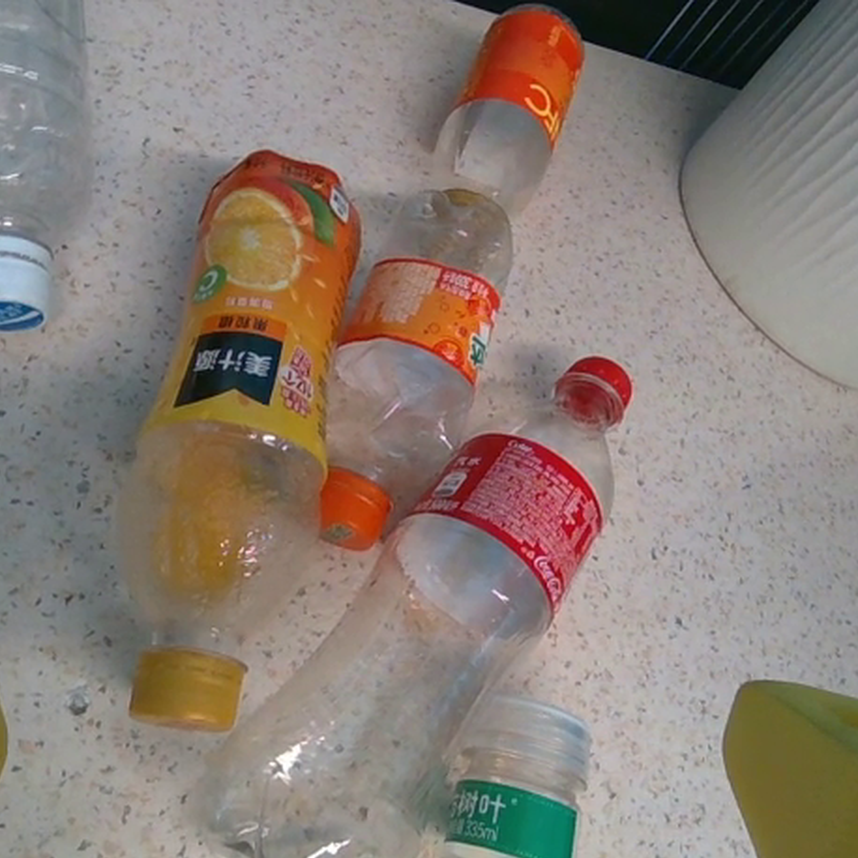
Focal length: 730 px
1. As seen in the picture, which way should the gripper move horizontally to make room between itself and the orange-sleeved bottle near <516, 85>?
left
2. In this photo, is the gripper on the left or the right side of the orange-juice bottle near <238, 414>?
right
3. In the camera image, which side of the hand is the crumpled bottle near <411, 355> on: right or left?
right
4. With respect to the orange-sleeved bottle near <516, 85>, where is the orange-juice bottle near <238, 414> in depth from the camera: closer or farther?
closer
5. Which side of the green-labelled bottle near <501, 817> is the orange-juice bottle near <238, 414> on in the image, left or right?
left
6. which way do i move the gripper sideways to line up with the red-labelled bottle near <493, 534>?
right
